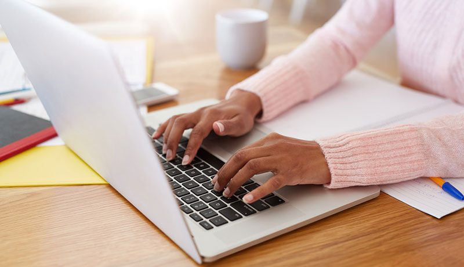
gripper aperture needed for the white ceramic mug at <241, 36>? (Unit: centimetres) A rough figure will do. Approximately 9 centimetres.
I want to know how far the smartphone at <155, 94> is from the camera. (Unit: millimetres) Approximately 1089 millimetres.
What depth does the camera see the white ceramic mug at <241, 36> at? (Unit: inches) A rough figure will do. Approximately 47 inches.
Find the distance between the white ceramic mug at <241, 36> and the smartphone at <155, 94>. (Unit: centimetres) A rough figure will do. Approximately 20 centimetres.
